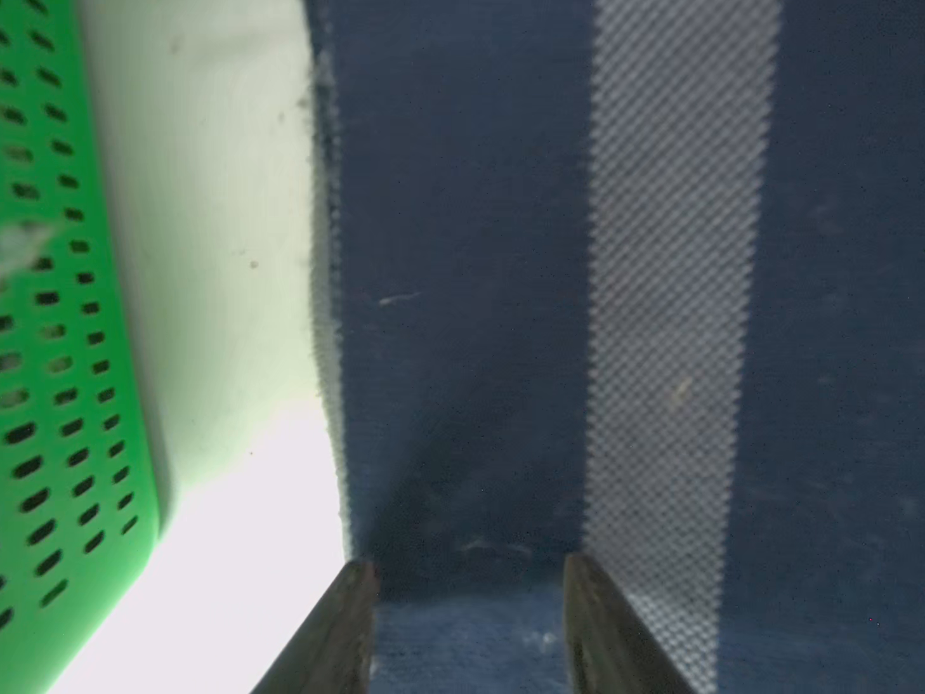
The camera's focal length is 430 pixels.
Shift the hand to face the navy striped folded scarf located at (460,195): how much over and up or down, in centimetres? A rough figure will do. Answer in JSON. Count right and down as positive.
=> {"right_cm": 0, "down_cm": -7}
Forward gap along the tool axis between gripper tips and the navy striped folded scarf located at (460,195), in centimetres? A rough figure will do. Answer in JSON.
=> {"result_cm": 4}
